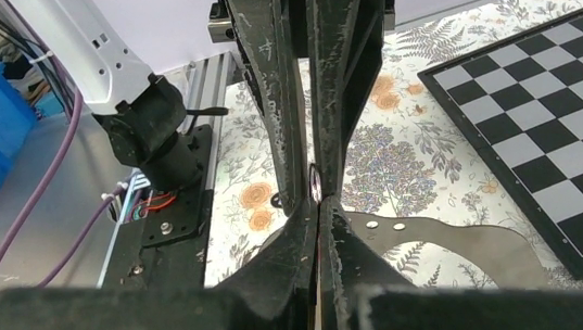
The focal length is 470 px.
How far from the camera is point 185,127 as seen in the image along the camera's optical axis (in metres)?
0.69

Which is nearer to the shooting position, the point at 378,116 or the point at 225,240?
the point at 225,240

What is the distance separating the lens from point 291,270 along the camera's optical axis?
0.287ft

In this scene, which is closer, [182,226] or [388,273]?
[388,273]

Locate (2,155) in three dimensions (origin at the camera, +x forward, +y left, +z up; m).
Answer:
(0.776, 0.461, 0.015)

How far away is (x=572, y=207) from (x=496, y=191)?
0.240 ft

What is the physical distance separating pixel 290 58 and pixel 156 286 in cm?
41.6

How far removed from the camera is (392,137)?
21.35 inches

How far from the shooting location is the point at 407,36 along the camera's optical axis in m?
0.68

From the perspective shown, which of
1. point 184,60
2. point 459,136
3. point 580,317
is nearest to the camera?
point 580,317

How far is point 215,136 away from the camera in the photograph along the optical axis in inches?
26.15

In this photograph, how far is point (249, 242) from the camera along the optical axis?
0.51 m

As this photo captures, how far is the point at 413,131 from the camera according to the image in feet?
1.76

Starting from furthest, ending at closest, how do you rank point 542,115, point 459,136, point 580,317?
point 459,136
point 542,115
point 580,317

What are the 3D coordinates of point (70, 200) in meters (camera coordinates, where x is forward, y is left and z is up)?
(0.673, 0.306, -0.049)

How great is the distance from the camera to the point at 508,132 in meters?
0.46

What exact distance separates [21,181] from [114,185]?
0.658 ft

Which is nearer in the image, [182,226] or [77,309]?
[77,309]

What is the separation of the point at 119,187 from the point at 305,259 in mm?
600

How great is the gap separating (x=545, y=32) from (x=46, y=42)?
21.75 inches

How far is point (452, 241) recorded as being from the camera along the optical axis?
42.0cm

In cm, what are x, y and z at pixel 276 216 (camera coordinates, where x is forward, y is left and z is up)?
(51.7, 1.6, -5.6)

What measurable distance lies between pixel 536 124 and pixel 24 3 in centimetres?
49.0
